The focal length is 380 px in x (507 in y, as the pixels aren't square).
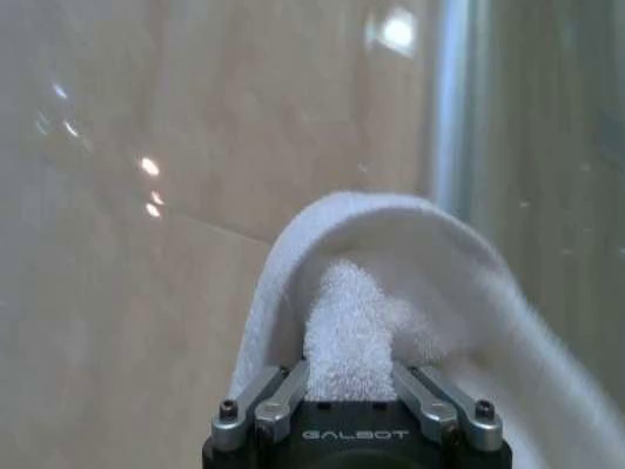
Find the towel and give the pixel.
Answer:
(378, 310)

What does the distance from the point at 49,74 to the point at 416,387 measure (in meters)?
0.441

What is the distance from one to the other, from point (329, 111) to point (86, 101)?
0.274 metres

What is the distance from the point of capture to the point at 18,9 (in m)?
0.404

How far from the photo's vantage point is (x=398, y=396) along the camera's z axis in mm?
146

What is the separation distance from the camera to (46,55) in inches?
15.88

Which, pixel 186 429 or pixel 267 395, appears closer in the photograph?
pixel 267 395

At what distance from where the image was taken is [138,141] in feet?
1.361

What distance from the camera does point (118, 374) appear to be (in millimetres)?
372

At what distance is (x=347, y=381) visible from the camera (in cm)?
14.9

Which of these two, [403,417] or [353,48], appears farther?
[353,48]

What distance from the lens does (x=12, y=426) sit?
345mm

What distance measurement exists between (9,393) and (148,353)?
0.117m

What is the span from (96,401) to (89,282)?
0.282ft

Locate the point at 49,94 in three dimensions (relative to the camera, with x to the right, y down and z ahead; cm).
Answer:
(-27.1, -10.9, 39.8)

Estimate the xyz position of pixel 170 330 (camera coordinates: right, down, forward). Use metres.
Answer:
(-0.143, 0.073, 0.388)

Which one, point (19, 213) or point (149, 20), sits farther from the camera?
point (149, 20)

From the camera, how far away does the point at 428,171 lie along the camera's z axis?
506 millimetres
